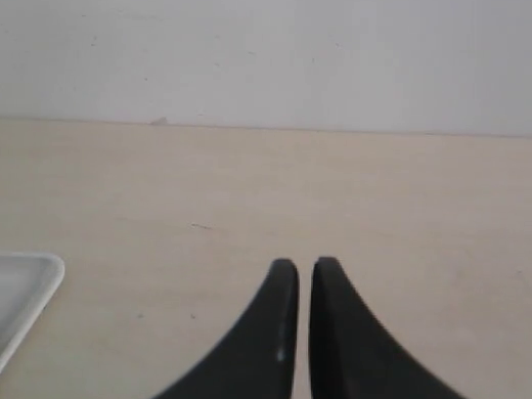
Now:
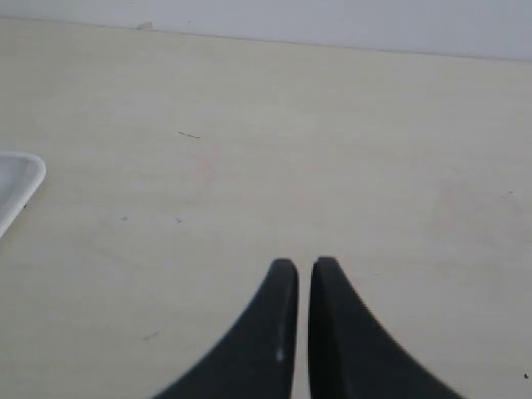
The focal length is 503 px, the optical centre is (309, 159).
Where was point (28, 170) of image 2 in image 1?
[47, 270]
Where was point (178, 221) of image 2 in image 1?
[192, 316]
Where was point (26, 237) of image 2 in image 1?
[45, 340]
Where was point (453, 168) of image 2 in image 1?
[461, 248]
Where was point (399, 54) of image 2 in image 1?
[401, 135]
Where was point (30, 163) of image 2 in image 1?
[49, 263]
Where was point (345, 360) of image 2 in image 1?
on the gripper
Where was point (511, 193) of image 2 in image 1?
[520, 273]
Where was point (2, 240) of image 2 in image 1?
[22, 344]
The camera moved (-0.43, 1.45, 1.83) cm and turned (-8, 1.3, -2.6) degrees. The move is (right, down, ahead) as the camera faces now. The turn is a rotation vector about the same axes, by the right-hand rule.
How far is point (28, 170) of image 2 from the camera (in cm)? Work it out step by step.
Same point in image 1: (47, 270)
Lens distortion: small
Corrected for the turn = (47, 270) rotated by (8, -1.3, 2.6) degrees = (34, 187)
Parallax in y = 187 − 170 = 17 px
Pixels from centre = 187 − 159 = 28 px
Depth = (focal length × move down − pixels from centre × move ahead) / parallax = (503 × 1.45 − 28 × 1.83) / 17 = (729.35 − 51.24) / 17 = 678.11 / 17 = 39.9 cm
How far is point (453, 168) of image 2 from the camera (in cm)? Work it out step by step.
Same point in image 1: (461, 248)
Lens distortion: small
Corrected for the turn = (461, 248) rotated by (8, -1.3, 2.6) degrees = (444, 183)
Parallax in y = 183 − 168 = 15 px
Pixels from centre = 183 − 159 = 24 px
Depth = (focal length × move down − pixels from centre × move ahead) / parallax = (503 × 1.45 − 24 × 1.83) / 15 = (729.35 − 43.92) / 15 = 685.43 / 15 = 45.7 cm
